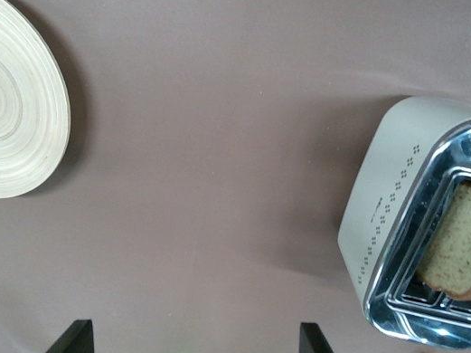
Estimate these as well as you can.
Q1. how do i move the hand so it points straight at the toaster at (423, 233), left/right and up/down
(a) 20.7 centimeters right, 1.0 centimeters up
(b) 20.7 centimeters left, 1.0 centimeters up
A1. (a)

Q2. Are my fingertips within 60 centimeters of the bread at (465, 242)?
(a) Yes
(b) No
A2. (a)

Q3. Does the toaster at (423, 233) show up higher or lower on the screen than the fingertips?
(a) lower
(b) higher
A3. (b)

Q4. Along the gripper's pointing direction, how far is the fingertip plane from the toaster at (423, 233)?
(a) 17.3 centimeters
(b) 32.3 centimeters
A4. (a)

